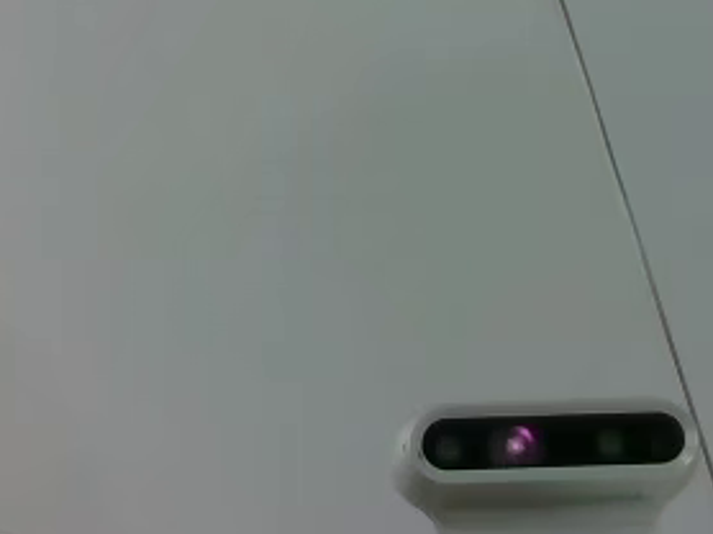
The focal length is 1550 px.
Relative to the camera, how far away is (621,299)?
80.0cm

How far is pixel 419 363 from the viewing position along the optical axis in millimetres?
809

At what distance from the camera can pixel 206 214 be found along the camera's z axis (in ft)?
2.691

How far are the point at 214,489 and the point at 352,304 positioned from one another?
0.391ft

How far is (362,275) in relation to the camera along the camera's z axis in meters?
0.813

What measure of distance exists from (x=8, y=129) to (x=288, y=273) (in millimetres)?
166

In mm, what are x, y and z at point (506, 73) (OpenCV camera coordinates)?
(78, -102, 807)

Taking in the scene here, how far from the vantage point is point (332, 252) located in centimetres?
81.4

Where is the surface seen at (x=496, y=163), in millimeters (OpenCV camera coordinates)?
(73, -54, 807)

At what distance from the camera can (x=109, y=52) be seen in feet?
2.709

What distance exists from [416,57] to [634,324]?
0.591 ft

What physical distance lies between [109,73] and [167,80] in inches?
1.24

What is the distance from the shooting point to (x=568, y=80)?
0.804 metres

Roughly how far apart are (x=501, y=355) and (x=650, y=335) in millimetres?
78

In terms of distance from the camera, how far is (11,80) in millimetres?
830

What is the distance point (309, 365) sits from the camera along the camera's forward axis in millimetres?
814

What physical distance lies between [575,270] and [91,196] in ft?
0.844

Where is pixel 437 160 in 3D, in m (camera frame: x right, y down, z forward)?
(0.042, -0.056, 0.810)
